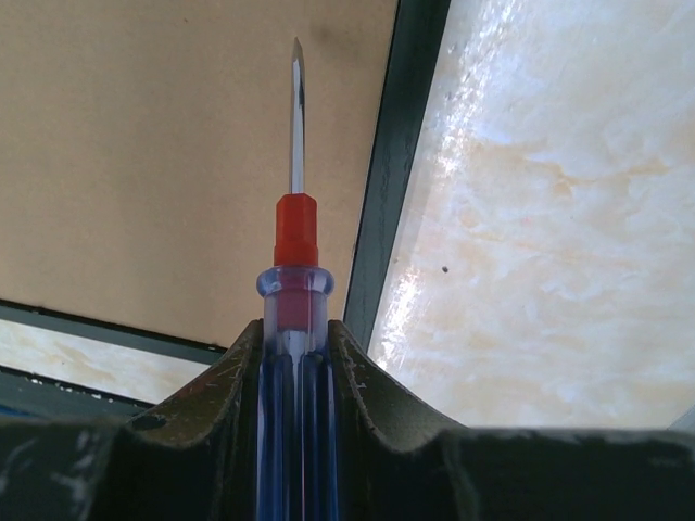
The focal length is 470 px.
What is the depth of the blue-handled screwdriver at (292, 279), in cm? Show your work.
Actual size ~ 2.1 cm
Edges: (257, 279), (332, 279)
Apparent size = 332 - 257 = 75 px
Distance = focal length * actual size / apparent size = 470 * 2.1 / 75 = 13.2 cm
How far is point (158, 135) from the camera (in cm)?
20.6
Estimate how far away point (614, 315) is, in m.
0.222
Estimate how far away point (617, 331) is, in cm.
22.8
